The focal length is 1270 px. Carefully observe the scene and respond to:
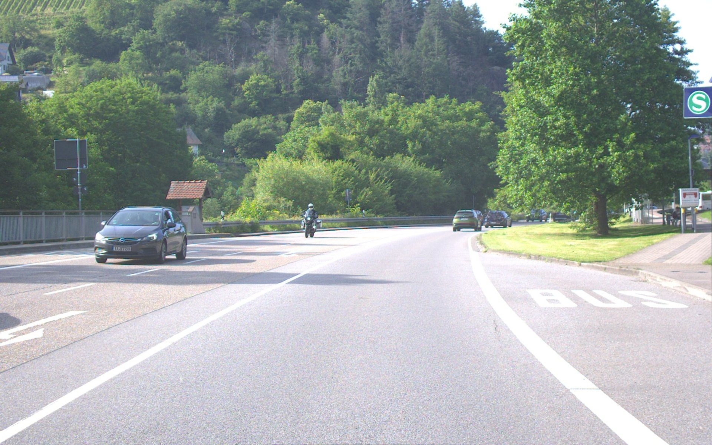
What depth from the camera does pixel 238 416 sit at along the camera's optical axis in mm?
9295

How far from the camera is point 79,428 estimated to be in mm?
8795

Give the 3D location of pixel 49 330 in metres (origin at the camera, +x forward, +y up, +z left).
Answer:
(15.48, -1.36, 3.71)

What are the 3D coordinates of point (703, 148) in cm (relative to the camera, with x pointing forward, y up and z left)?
(6279, 341, -1729)

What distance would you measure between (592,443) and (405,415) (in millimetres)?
1577

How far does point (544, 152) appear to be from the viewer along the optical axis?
201 feet

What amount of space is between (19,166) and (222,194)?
58.4ft

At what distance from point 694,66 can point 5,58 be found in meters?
36.8

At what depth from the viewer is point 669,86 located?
6172cm

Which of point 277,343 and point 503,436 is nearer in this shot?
point 503,436

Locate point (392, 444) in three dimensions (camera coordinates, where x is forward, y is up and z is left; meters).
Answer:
(8.30, -1.47, -0.26)

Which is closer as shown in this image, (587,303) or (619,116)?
(587,303)

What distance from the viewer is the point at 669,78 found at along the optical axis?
2444 inches

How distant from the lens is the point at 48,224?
46272 mm

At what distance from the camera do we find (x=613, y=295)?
22.6 m

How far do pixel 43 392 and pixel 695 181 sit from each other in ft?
181

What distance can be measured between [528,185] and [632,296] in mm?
41230

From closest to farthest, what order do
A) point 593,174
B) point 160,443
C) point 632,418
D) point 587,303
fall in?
1. point 160,443
2. point 632,418
3. point 587,303
4. point 593,174

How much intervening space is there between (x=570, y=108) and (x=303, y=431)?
180 feet

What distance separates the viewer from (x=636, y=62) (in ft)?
206

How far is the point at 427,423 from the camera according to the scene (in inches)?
359

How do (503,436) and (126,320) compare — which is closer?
(503,436)

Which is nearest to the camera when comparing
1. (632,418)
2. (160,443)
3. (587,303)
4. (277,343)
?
(160,443)
